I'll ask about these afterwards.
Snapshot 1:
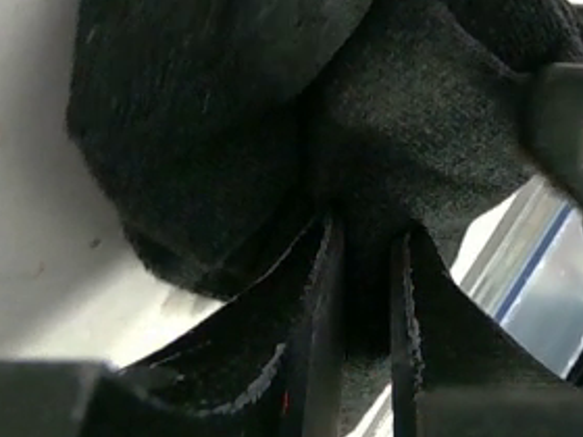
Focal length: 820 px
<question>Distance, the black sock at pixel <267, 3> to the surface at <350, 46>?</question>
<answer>roughly 0.7 inches</answer>
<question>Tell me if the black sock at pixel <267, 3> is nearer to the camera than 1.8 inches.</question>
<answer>no</answer>
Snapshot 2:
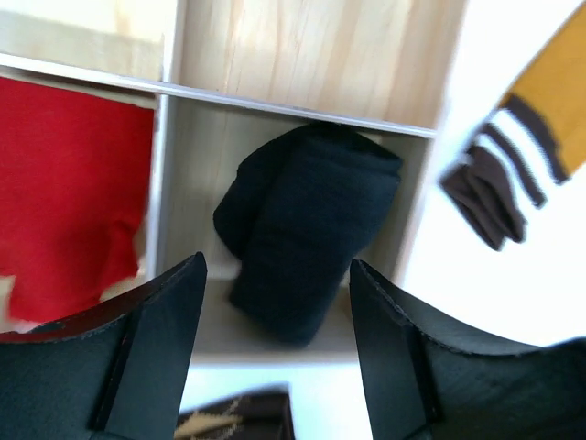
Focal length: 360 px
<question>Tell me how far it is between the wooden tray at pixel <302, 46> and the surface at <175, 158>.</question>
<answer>roughly 3.1 inches</answer>
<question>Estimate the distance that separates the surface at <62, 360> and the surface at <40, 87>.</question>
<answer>roughly 3.9 inches</answer>
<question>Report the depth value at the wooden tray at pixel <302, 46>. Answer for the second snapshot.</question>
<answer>roughly 6.6 inches</answer>
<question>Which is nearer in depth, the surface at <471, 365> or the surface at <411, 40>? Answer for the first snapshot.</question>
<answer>the surface at <471, 365></answer>
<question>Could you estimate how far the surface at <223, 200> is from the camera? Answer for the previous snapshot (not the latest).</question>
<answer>roughly 5.0 inches</answer>
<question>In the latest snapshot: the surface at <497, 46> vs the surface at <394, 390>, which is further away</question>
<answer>the surface at <497, 46></answer>
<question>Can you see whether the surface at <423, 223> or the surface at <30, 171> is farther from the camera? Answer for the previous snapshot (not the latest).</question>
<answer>the surface at <423, 223></answer>
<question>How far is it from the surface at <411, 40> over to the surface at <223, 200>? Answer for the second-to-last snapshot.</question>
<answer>roughly 1.5 inches</answer>
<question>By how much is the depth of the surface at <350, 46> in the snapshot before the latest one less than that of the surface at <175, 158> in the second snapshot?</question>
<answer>1.9 inches</answer>
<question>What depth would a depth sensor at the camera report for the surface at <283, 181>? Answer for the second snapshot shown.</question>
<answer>roughly 6.4 inches</answer>
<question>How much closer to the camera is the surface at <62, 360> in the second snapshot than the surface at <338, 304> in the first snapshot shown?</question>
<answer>1.7 inches</answer>
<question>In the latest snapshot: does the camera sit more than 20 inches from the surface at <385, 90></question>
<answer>no</answer>
